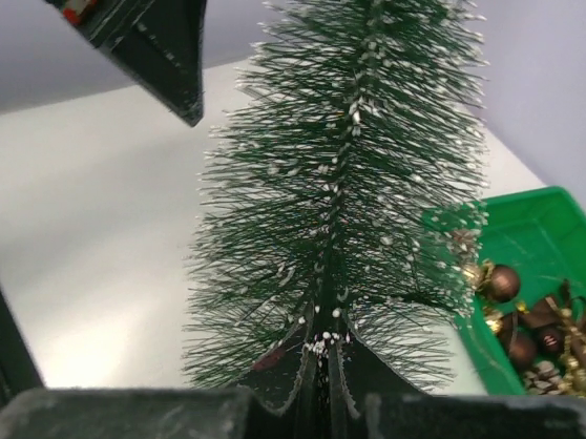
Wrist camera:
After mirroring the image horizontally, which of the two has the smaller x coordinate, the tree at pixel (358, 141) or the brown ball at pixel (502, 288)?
the brown ball

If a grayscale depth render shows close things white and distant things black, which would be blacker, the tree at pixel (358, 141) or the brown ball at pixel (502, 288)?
the brown ball

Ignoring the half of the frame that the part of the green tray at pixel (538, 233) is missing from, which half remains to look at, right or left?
right

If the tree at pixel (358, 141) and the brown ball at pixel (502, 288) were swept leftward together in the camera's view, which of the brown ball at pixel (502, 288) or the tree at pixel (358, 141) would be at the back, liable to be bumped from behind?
the brown ball

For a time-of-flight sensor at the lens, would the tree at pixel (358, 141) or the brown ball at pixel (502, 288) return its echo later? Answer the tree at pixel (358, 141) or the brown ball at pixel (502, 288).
the brown ball

